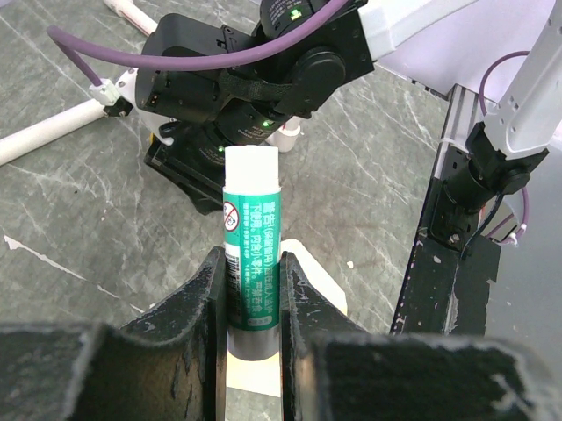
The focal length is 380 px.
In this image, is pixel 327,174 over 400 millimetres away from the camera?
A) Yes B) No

A) Yes

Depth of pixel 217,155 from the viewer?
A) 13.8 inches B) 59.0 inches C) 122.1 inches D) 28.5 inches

A) 13.8 inches

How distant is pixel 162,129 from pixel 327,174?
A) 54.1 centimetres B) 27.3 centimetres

B) 27.3 centimetres

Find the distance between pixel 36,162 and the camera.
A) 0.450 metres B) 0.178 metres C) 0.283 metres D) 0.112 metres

A) 0.450 metres

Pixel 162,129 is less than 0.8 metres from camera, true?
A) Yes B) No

A) Yes

